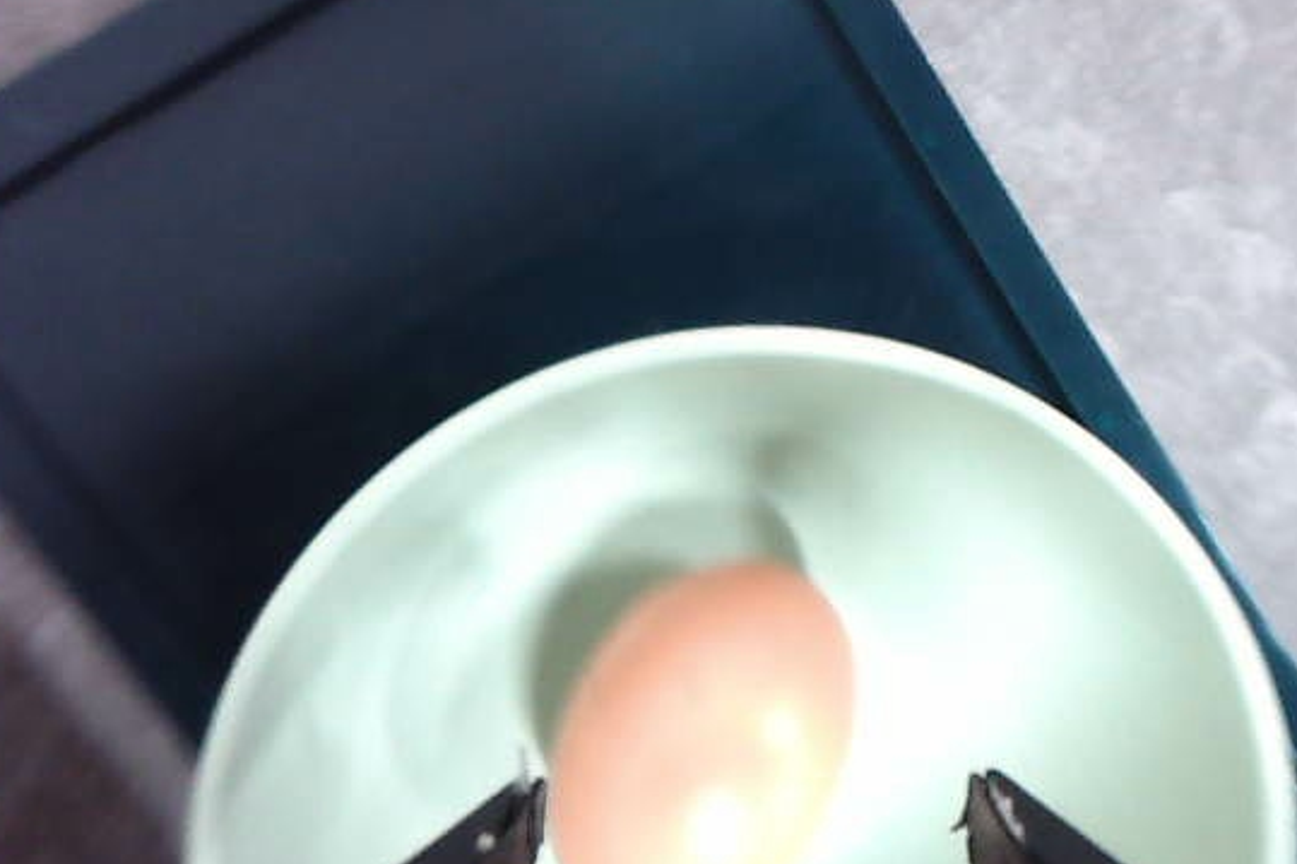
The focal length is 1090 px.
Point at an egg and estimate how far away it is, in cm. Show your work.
Pixel: (701, 744)
Edges: (572, 698), (827, 806)
Span in the image = sqrt((827 - 572)^2 + (806 - 698)^2) = 277 px
Real span ≈ 4.3 cm
Depth = focal length * real span / span in the image = 1090 * 4.3 / 277 = 16.9 cm
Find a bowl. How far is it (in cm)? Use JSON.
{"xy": [1050, 631], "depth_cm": 16.7}
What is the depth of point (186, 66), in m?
0.17
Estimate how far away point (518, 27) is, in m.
0.18
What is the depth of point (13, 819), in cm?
17.8
